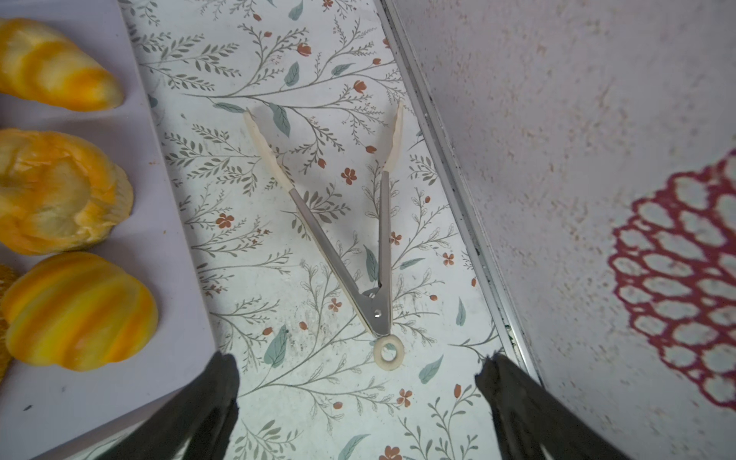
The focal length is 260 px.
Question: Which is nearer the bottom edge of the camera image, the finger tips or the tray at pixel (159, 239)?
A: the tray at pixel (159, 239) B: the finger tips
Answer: B

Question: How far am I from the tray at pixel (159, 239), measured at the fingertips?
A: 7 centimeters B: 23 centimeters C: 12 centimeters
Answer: B

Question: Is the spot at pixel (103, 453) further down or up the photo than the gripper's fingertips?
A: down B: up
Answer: A

